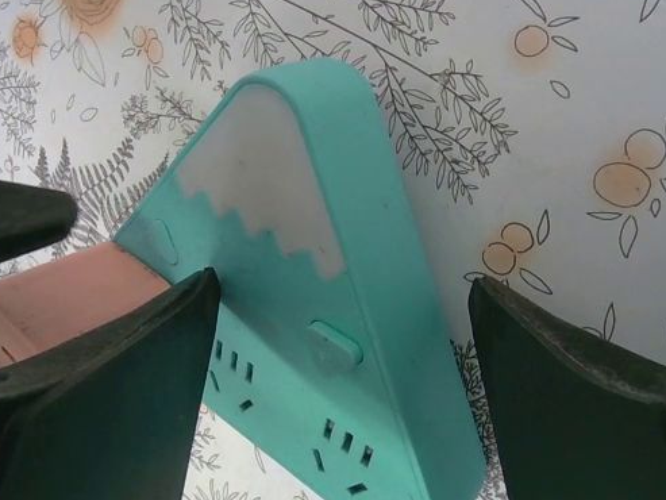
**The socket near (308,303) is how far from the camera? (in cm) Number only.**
13.4

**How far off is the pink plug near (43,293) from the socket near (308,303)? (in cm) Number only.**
7.7

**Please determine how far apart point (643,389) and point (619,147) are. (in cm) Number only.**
7.7

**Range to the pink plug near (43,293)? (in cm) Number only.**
15.2

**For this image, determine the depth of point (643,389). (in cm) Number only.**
7.1

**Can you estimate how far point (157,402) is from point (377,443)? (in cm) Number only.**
5.9

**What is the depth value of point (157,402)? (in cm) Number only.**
10.6

